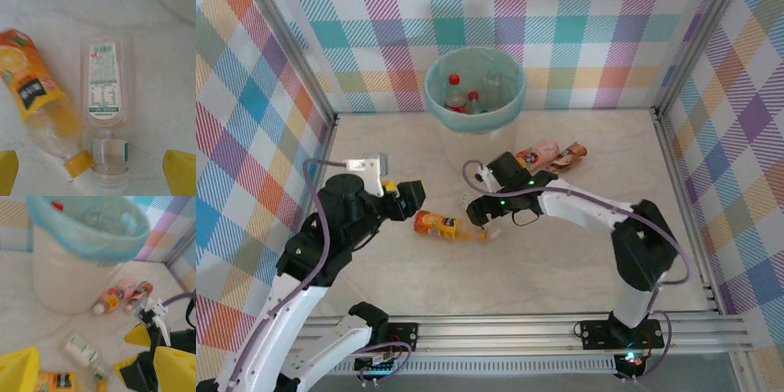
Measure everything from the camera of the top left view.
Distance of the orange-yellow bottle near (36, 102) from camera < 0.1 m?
No.
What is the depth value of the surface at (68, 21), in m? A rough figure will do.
Estimated at 0.25 m.
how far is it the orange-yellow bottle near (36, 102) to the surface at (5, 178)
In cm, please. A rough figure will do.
I get 10 cm.
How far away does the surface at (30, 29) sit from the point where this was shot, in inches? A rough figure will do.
Maybe 10 in.
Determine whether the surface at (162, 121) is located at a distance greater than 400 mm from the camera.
No.
